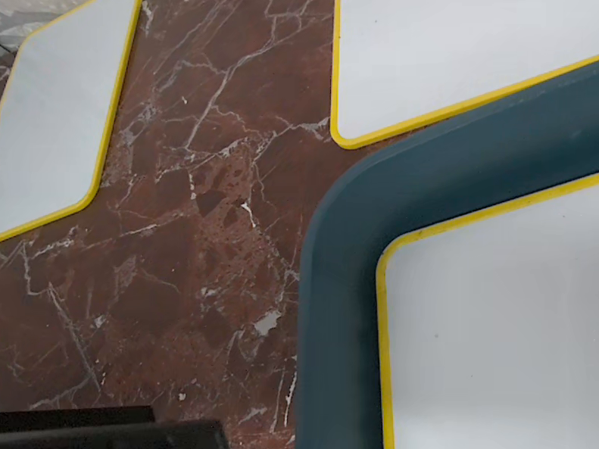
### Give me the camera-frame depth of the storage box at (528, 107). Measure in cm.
23.5 cm.

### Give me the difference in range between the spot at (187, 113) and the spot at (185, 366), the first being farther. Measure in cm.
13.3 cm.

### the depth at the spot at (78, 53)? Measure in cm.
70.2 cm.

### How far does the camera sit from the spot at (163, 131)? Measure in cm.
54.1 cm.

